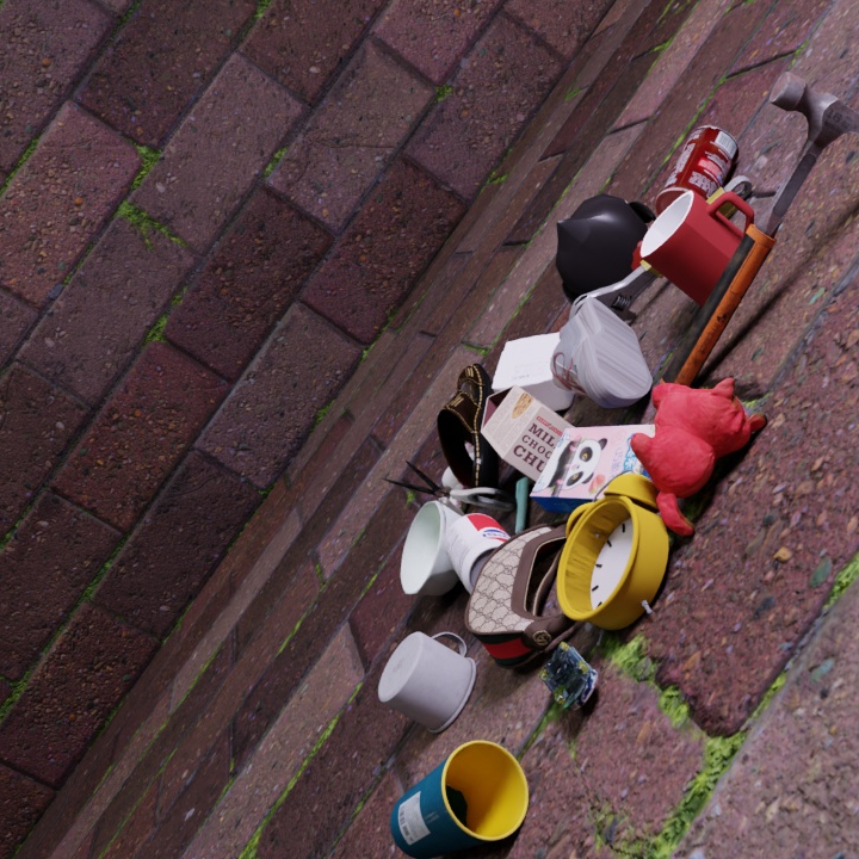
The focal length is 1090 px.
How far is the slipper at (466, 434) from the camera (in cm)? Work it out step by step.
Edge pixels: (466, 365), (479, 487)
Real span across the view ≈ 16.1 cm
Span in the image = √((479 - 466)² + (487 - 365)²) = 123 px
Depth = focal length × real span / span in the image = 1090 × 16.1 / 123 = 142.7 cm
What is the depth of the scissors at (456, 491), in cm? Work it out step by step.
Edge pixels: (409, 469), (515, 506)
Real span across the view ≈ 13.7 cm
Span in the image = √((515 - 409)² + (506 - 469)²) = 112 px
Depth = focal length × real span / span in the image = 1090 × 13.7 / 112 = 133.3 cm
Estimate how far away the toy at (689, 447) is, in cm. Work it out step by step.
Edge pixels: (734, 380), (657, 496)
Real span across the view ≈ 11.7 cm
Span in the image = √((734 - 657)² + (496 - 380)²) = 139 px
Depth = focal length × real span / span in the image = 1090 × 11.7 / 139 = 91.7 cm
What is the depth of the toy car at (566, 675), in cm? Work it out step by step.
Edge pixels: (547, 658), (588, 700)
Real span across the view ≈ 4.9 cm
Span in the image = √((588 - 547)² + (700 - 658)²) = 59 px
Depth = focal length × real span / span in the image = 1090 × 4.9 / 59 = 90.5 cm
